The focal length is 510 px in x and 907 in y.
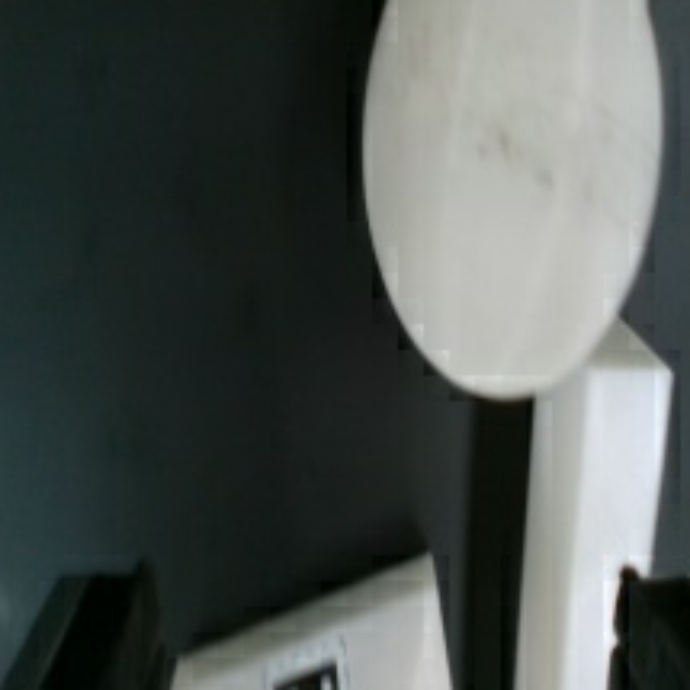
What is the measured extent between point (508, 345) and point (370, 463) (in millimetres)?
68

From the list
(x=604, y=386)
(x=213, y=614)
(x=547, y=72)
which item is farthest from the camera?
(x=213, y=614)

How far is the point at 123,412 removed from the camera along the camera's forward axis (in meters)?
0.152

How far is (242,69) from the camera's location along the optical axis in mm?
135

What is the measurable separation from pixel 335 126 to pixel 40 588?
0.123m

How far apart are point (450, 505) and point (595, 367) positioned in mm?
54

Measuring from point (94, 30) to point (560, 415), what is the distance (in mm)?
135

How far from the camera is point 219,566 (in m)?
0.161

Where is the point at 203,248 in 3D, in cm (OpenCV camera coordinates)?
(-4.0, -1.5, 14.3)

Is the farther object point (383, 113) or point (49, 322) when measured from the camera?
point (49, 322)

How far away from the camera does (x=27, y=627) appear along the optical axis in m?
0.164

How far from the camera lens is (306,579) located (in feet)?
0.534

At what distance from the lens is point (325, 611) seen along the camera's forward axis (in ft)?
0.523

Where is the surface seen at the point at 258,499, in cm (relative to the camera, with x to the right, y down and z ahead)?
(-2.7, 2.7, 15.7)

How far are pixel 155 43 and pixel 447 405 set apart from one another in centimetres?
9.9

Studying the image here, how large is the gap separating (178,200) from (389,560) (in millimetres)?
89

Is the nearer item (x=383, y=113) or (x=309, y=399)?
(x=383, y=113)

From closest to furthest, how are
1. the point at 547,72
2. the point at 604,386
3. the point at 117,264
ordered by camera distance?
the point at 547,72, the point at 604,386, the point at 117,264

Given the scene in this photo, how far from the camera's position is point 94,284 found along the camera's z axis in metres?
0.145

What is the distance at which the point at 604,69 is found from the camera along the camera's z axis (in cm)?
8.4

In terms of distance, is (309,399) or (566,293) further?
(309,399)

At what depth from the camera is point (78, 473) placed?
15.5 centimetres

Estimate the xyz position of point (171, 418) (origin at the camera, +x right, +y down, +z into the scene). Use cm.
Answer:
(-5.2, 1.2, 15.2)
